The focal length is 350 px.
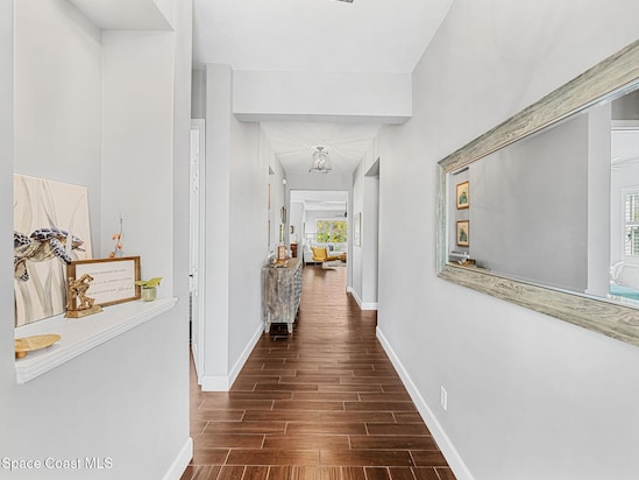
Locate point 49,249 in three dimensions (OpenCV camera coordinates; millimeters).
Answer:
(-1017, 37, 1357)

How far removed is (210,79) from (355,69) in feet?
3.83

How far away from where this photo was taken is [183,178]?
186 centimetres

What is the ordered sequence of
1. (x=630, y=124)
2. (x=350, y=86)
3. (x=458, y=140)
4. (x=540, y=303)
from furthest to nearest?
1. (x=350, y=86)
2. (x=458, y=140)
3. (x=540, y=303)
4. (x=630, y=124)

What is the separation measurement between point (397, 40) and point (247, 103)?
4.14 feet

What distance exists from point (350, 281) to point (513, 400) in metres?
6.19

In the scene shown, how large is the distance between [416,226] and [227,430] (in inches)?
76.4

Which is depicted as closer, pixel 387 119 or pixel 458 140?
pixel 458 140

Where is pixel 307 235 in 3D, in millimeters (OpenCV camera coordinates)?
(-537, -201, 16781)

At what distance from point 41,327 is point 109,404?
0.36 meters

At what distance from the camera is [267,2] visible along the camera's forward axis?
6.80 feet

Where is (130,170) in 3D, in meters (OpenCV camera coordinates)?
(-0.90, -0.33, 1.72)

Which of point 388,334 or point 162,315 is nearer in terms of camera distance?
point 162,315

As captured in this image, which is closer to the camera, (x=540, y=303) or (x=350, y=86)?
(x=540, y=303)

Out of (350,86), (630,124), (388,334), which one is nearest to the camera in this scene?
(630,124)

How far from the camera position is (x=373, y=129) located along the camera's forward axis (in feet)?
14.5

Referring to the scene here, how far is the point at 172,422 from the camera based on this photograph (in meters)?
1.82

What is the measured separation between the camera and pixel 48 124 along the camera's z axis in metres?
1.40

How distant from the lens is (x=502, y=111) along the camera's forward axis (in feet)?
4.82

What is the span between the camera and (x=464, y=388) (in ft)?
5.90

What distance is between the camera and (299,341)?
4.15m

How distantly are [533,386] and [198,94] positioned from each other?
9.74 ft

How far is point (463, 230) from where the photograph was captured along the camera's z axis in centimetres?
187
